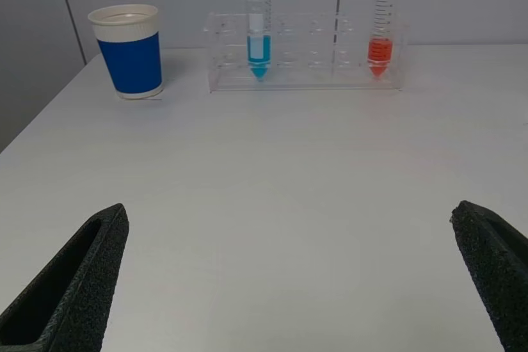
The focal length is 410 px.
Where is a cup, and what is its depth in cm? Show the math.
Position in the image: (126, 23)
Endpoints: (102, 53), (159, 50)
Size in the image = sqrt((159 - 102)^2 + (53 - 50)^2) = 57 px
Actual size ≈ 6.5 cm
Depth = focal length * actual size / size in the image = 410 * 6.5 / 57 = 46.8 cm
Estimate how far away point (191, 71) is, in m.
0.581
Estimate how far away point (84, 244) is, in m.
0.099
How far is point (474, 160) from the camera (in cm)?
39.3
